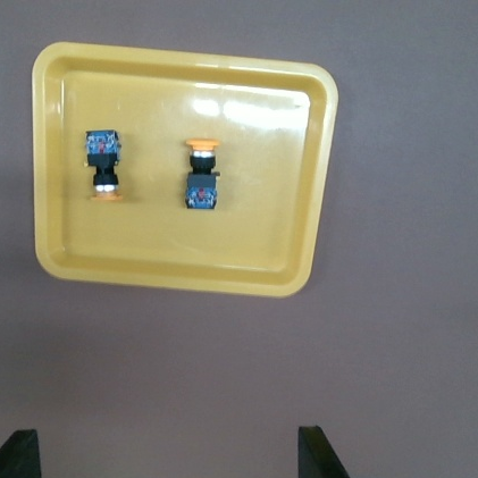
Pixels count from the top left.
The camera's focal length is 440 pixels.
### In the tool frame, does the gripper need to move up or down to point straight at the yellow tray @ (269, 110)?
up

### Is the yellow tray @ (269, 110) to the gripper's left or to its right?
right

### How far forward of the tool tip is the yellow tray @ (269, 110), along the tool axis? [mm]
364

